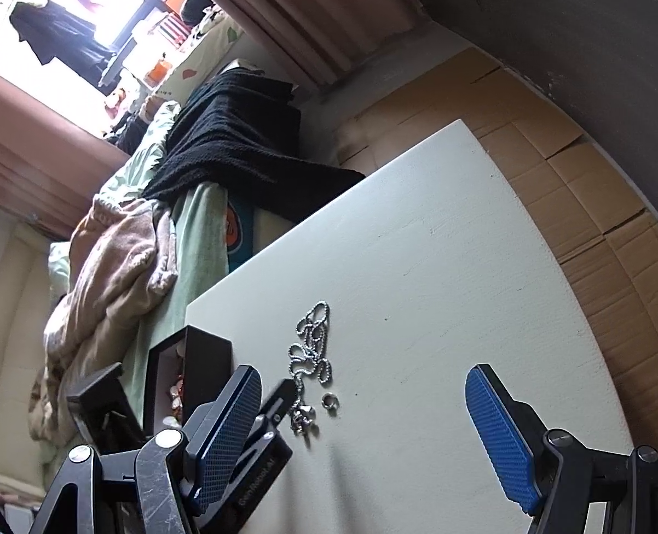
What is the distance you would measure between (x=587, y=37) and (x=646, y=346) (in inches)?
22.10

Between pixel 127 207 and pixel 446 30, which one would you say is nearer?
pixel 127 207

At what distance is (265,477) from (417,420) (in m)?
0.10

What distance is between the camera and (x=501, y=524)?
0.425ft

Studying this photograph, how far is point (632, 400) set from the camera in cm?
35.9

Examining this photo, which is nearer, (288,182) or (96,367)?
(96,367)

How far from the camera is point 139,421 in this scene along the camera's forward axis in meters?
0.45

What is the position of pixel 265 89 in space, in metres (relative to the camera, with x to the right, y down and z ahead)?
(-0.241, -0.643, 1.095)

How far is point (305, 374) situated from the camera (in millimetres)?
275

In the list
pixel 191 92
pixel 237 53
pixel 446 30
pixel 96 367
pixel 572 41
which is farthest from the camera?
pixel 191 92

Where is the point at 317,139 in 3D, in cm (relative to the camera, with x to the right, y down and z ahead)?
(-5.4, -53.9, 135.4)

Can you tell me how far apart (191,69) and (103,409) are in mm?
1737

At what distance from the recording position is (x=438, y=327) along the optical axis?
215 millimetres

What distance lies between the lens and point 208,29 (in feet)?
4.11

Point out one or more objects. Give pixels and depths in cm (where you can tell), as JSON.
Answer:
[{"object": "necklace", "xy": [311, 345]}, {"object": "box", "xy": [203, 371], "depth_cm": 31.4}, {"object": "small silver ring", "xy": [329, 401]}]

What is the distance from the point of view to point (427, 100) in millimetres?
1018

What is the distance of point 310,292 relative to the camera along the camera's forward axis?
0.31 meters

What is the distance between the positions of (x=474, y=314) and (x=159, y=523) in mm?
202
